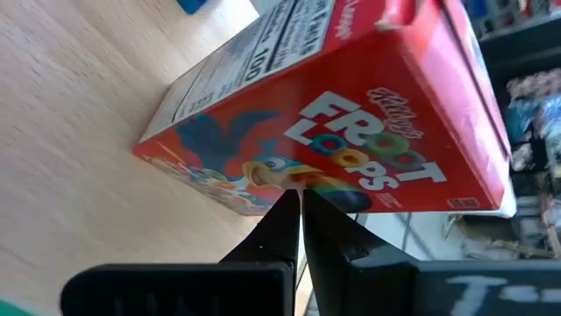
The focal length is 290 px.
From the point at (245,84), how far is the point at (142,222) in inches? Round it. Say it as you would aloud.
Four inches.

Estimate the distance between the camera and the point at (318,290). [inches] Round it. Say it as you would aloud.
Three inches.

What distance is the point at (514,27) from the camera at in inches? Round it. Say it as you would aloud.
One hundred fifty-two inches.

What's the z-distance of the point at (525,133) from the camera in inches? Round it. Say it as you would aloud.
One hundred twenty-six inches.

